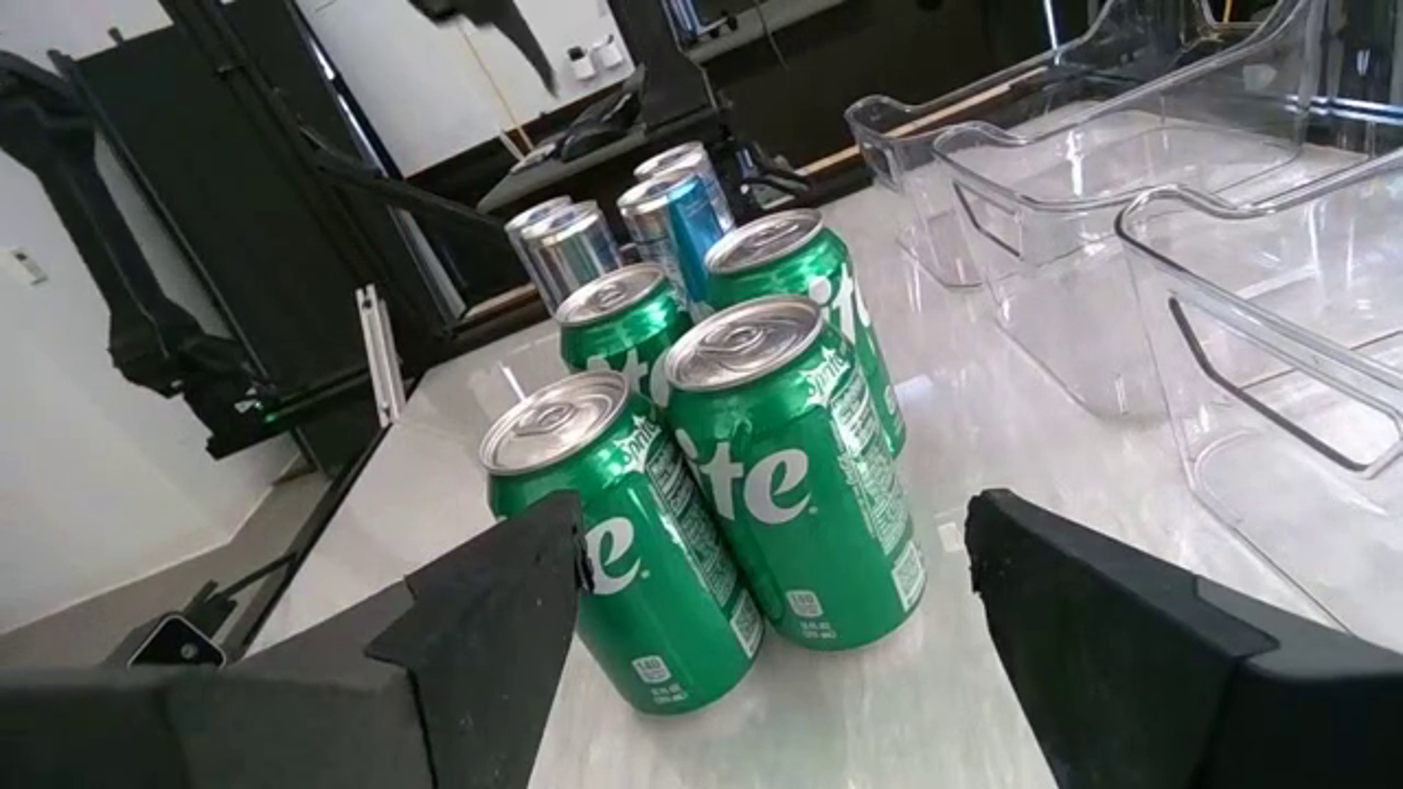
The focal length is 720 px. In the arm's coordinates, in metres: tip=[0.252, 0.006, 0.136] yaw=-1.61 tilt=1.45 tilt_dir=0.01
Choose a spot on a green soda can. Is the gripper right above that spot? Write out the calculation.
Green soda can: at (669, 625)
Where the gripper would land: below the image
Error right in the image: about -0.063 m
Error up in the image: about 0.087 m
Image right, in the arm's axes = (cos(yaw), sin(yaw)) = (cos(-1.61), sin(-1.61)) = (-0.039, -0.999)
Image up, in the arm's axes = (-sin(yaw), cos(yaw)) = (0.999, -0.039)
Move = error right * image right + error up * image up = -0.063 * (-0.039, -0.999) + 0.087 * (0.999, -0.039) = (0.089, 0.060) m
New position = tip + move = (0.252, 0.006) + (0.089, 0.060) = (0.341, 0.066) m
Distance to move = sqrt(0.089^2 + 0.060^2) = 0.107 m
Lined up (within 0.02 m)? 0.107 >= 0.02, so no
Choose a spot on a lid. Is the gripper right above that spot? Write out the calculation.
Lid: at (748, 340)
Where the gripper would land: below the image
Error right in the image: about -0.007 m
Error up in the image: about 0.119 m
Image right, in the arm's axes = (cos(yaw), sin(yaw)) = (cos(-1.61), sin(-1.61)) = (-0.039, -0.999)
Image up, in the arm's axes = (-sin(yaw), cos(yaw)) = (0.999, -0.039)
Move = error right * image right + error up * image up = -0.007 * (-0.039, -0.999) + 0.119 * (0.999, -0.039) = (0.119, 0.002) m
New position = tip + move = (0.252, 0.006) + (0.119, 0.002) = (0.371, 0.008) m
Distance to move = sqrt(0.119^2 + 0.002^2) = 0.119 m
Lined up (within 0.02 m)? 0.119 >= 0.02, so no
